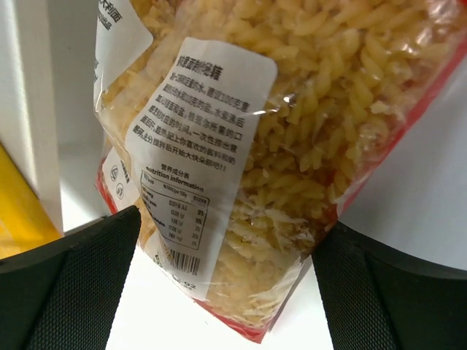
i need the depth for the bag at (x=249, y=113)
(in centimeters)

~8.7 centimeters

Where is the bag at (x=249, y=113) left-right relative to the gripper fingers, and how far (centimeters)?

right 1.1 centimeters

